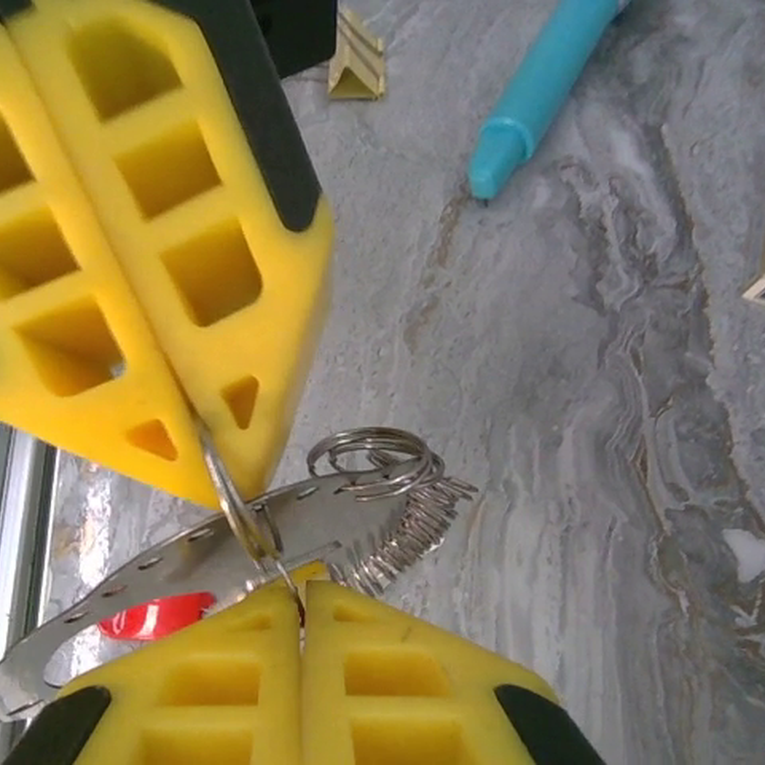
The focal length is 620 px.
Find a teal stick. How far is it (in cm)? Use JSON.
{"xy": [549, 72], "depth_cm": 34.5}
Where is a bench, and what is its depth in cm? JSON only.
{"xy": [549, 399], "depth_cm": 28.8}
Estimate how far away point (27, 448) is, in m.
0.284
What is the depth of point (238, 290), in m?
0.085
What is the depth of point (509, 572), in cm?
25.4
